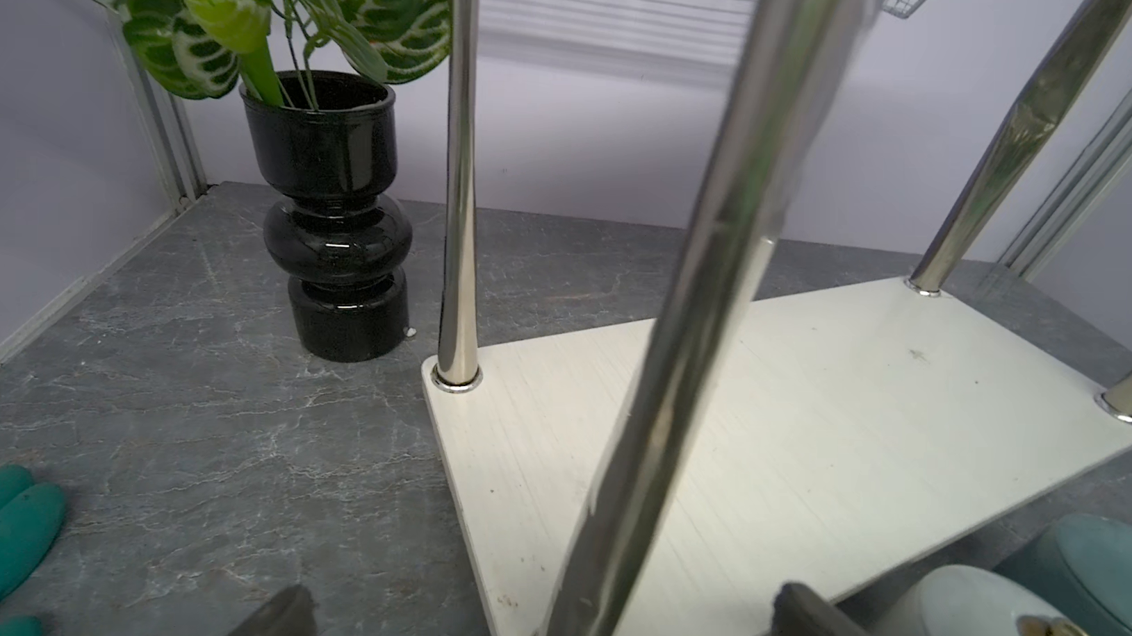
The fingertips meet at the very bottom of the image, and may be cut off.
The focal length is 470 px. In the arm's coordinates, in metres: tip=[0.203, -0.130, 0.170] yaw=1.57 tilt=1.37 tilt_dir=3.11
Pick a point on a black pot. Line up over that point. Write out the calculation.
Black pot: at (334, 235)
Where the gripper would land: below the image
Gap right in the image ≈ -0.129 m
Gap up in the image ≈ 0.252 m
Image right, in the arm's axes = (cos(yaw), sin(yaw)) = (cos(1.57), sin(1.57)) = (0.001, 1.000)
Image up, in the arm's axes = (-sin(yaw), cos(yaw)) = (-1.000, 0.001)
Move = gap right * image right + gap up * image up = -0.129 * (0.001, 1.000) + 0.252 * (-1.000, 0.001) = (-0.252, -0.129) m
New position = tip + move = (0.203, -0.130) + (-0.252, -0.129) = (-0.049, -0.259) m
Distance to move = sqrt((-0.252)^2 + (-0.129)^2) = 0.283 m
Lined up to begin with (within 0.02 m)? 0.283 >= 0.02, so no
